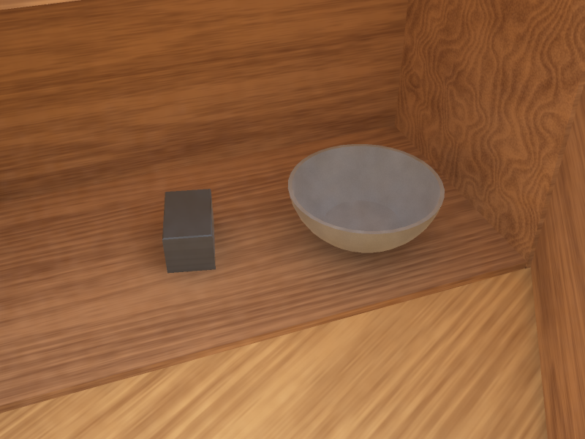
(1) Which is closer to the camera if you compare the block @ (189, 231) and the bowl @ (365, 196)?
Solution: The block is the nearer one.
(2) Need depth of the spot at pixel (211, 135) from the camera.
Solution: 56.5 centimetres or so.
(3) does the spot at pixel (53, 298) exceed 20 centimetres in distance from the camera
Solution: Yes.
